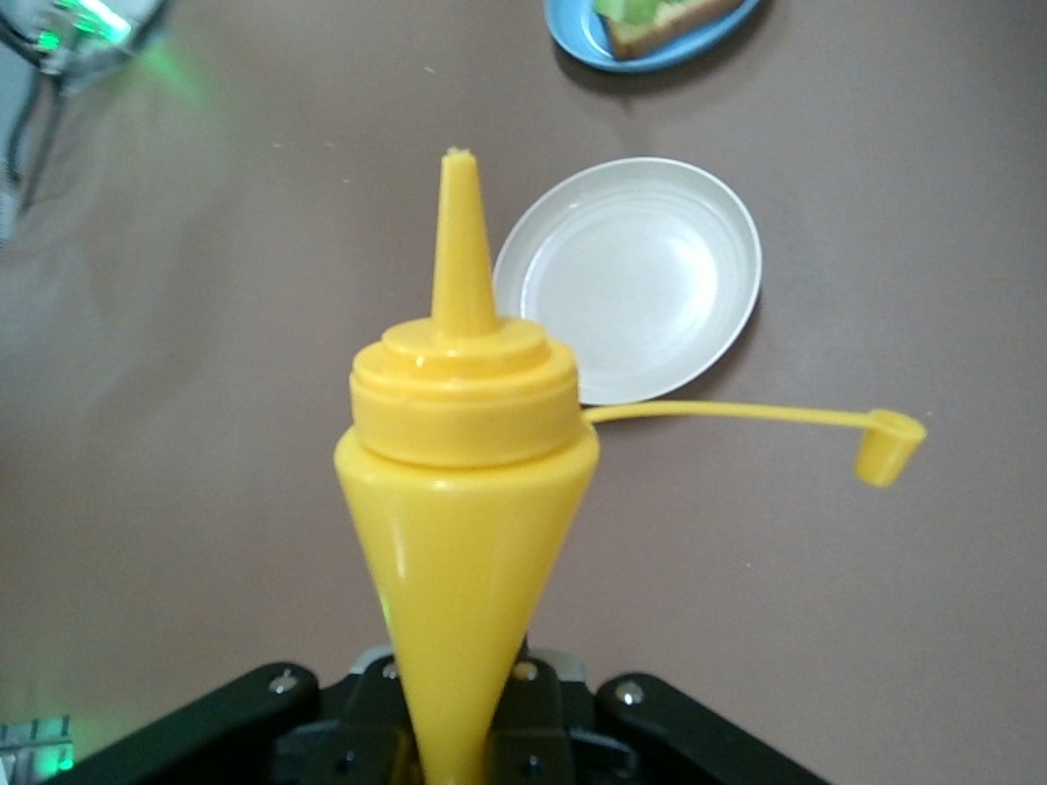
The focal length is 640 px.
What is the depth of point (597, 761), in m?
0.106
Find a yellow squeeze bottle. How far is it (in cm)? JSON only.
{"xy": [467, 457], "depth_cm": 9.0}
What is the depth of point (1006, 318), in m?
0.377
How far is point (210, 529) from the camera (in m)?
0.561
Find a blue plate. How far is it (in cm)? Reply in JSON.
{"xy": [579, 36], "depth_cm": 54.6}
